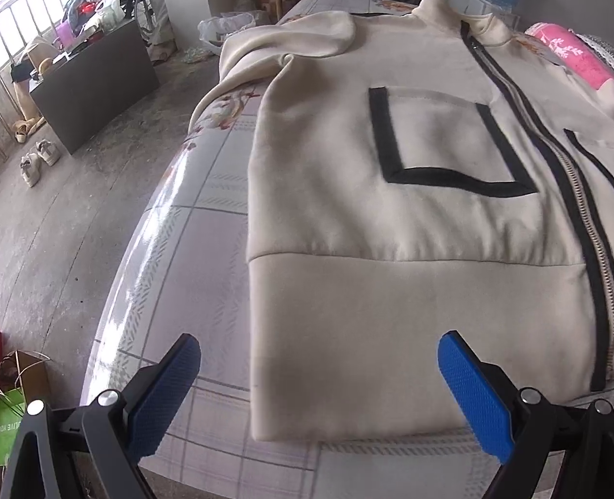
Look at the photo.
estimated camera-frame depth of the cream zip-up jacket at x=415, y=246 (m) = 0.151
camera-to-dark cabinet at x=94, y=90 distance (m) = 0.909
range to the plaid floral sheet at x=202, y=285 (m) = 0.158
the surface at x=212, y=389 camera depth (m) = 0.131
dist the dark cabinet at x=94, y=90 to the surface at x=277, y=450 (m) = 1.441
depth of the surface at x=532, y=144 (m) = 0.194
